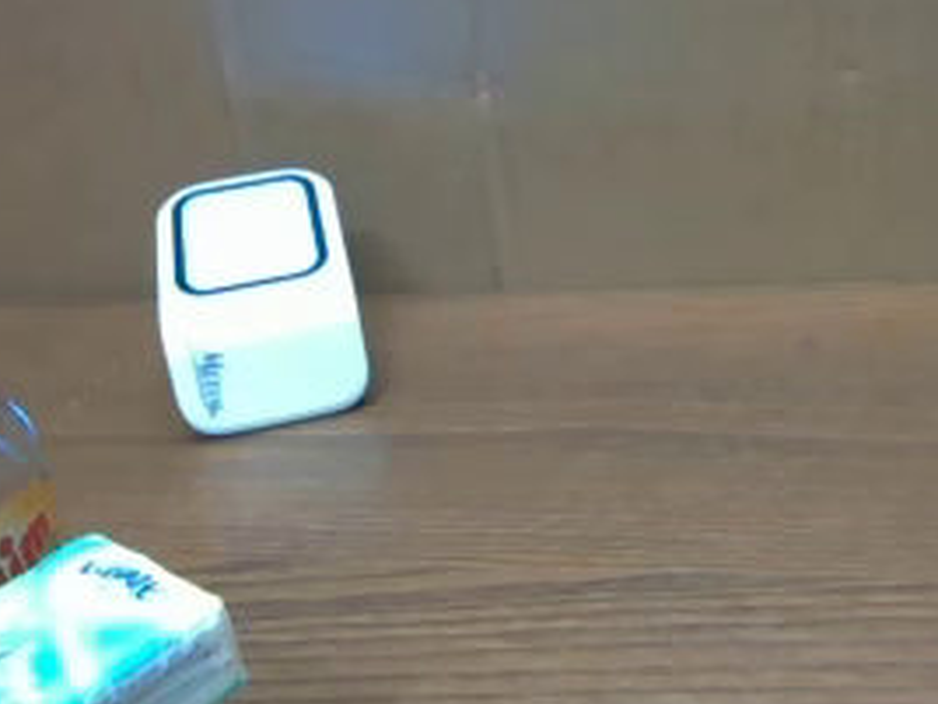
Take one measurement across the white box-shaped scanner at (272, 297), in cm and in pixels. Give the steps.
Real size ≈ 8.9 cm
Edges: (157, 320), (350, 282)
Apparent size = sqrt((350 - 157)^2 + (320 - 282)^2) = 197 px
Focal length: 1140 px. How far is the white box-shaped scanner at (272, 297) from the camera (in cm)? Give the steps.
Depth = focal length * real size / apparent size = 1140 * 8.9 / 197 = 51.5 cm
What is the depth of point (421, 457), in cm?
50.1
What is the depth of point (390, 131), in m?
0.64
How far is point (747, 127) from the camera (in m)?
0.60
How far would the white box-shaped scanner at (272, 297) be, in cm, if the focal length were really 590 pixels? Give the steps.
Depth = focal length * real size / apparent size = 590 * 8.9 / 197 = 26.7 cm
